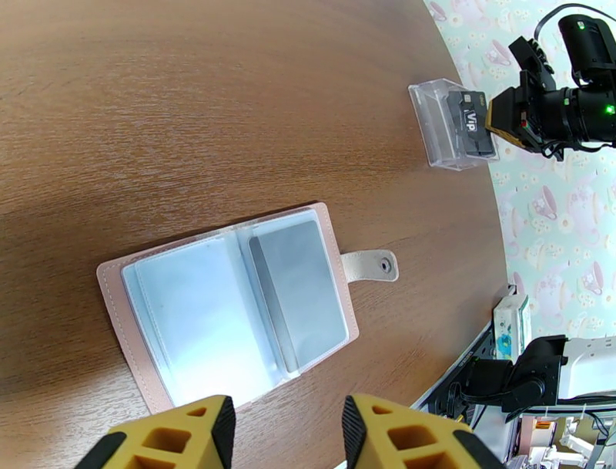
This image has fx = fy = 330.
Along the camera's viewing axis, the surface at (51, 274) is 12.6 cm out.
In this image, the depth of the surface at (138, 264) is roughly 15.2 cm.
Measured point to point, the surface at (147, 45) and the surface at (446, 165) are 33.6 cm apart.
The surface at (51, 274) and the surface at (119, 268) sit about 3.9 cm from each other.
The camera's distance to the surface at (446, 165) comes out to 34.6 cm.
The surface at (138, 264) lies at a distance from the surface at (201, 365) of about 6.3 cm.
The image puts the surface at (147, 45) at a depth of 16.6 cm.
